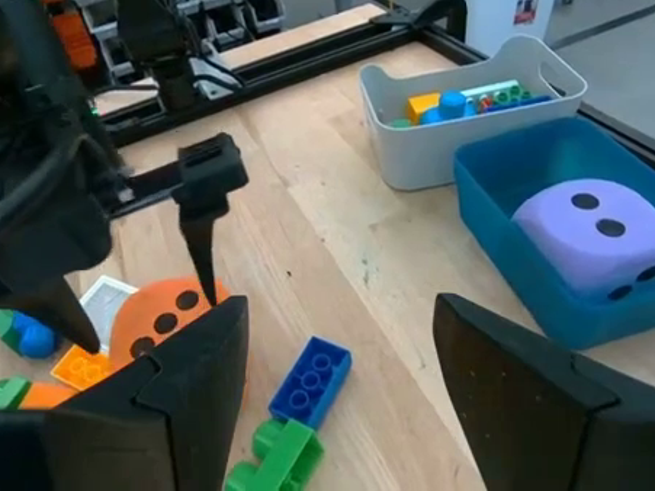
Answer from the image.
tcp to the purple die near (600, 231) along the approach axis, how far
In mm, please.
188mm.
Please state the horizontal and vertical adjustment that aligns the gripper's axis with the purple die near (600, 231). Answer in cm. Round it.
Right: 19cm, down: 5cm.
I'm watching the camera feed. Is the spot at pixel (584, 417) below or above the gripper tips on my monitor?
Below.
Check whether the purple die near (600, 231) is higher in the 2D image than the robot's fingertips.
Yes.
